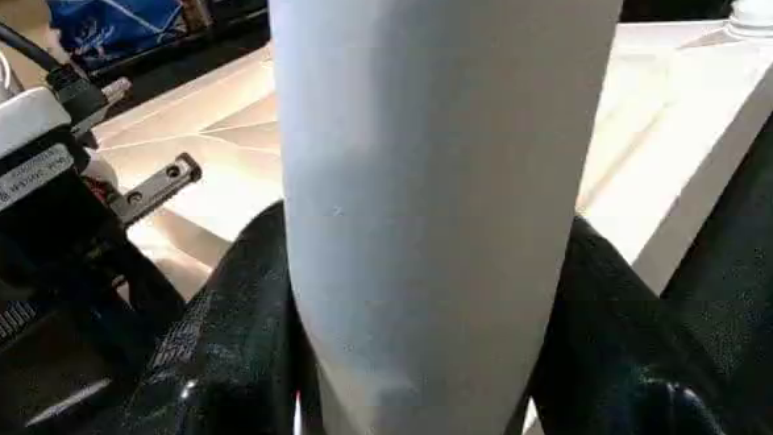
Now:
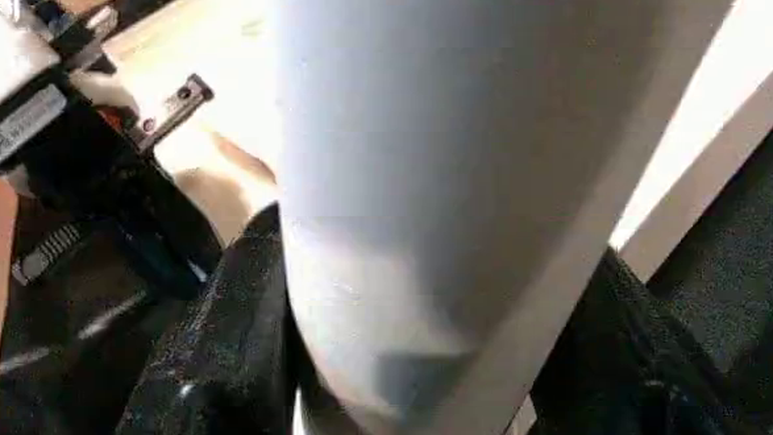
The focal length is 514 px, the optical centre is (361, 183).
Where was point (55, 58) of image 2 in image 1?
[67, 118]
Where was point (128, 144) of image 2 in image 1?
[113, 214]
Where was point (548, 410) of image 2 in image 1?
on the gripper
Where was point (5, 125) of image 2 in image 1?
[5, 180]
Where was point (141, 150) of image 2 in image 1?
[123, 224]
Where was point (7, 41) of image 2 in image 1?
[18, 98]
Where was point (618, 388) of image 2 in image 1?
on the gripper
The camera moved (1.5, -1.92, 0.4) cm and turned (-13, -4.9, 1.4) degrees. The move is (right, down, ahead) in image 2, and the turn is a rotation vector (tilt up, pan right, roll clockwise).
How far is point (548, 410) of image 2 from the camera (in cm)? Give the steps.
Same point in image 1: it moves with the camera, so can't triangulate
Depth ≈ 7.9 cm
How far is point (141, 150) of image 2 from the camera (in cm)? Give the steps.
Same point in image 1: (123, 224)
Lens distortion: small
Without the rotation = (123, 224) rotated by (13, 4.9, -1.4) degrees = (173, 112)
Shift in y = 112 - 150 = -38 px
Pixels from centre = 112 - 183 = -71 px
Depth = (focal length · move down - pixels from centre · move ahead) / shift = (514 · (-1.92) - (-71) · 0.4) / (-38) = (-986.88 - (-28.4)) / (-38) = -958.48 / (-38) = 25.2 cm
